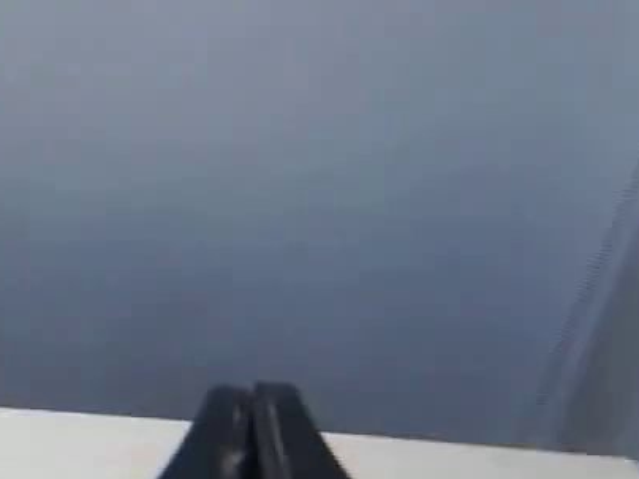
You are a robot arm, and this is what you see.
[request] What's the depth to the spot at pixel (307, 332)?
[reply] Approximately 0.863 metres.
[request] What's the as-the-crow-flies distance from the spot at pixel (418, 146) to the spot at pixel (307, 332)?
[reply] My estimate is 0.237 metres.
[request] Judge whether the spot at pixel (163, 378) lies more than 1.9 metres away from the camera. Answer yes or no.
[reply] no
